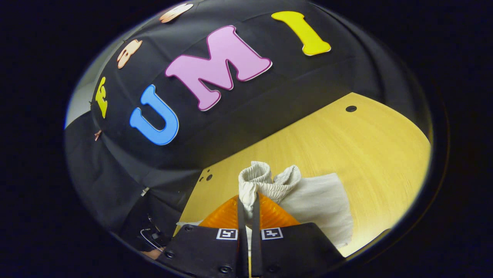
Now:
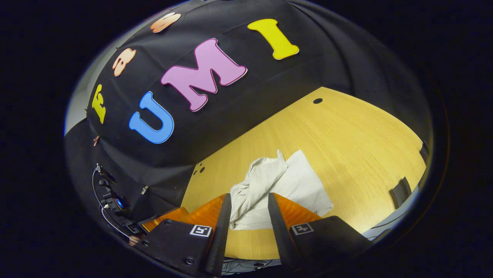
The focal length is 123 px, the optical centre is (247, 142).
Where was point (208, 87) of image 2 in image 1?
[222, 82]
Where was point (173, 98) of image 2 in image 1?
[178, 93]
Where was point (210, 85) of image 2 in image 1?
[224, 79]
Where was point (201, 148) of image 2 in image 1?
[209, 153]
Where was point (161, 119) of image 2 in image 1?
[164, 117]
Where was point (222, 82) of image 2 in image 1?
[239, 77]
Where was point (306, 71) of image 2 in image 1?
[337, 72]
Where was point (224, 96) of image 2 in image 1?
[241, 94]
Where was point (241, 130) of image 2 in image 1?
[258, 136]
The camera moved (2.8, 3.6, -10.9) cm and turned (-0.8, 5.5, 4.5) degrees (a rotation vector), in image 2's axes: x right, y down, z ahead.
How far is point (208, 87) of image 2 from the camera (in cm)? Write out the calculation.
Match in image 1: (222, 82)
Lens distortion: too large to triangulate
Depth ~ 48.5 cm
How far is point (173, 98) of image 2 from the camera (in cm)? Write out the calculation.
Match in image 1: (178, 93)
Lens distortion: too large to triangulate
Depth ~ 47.7 cm
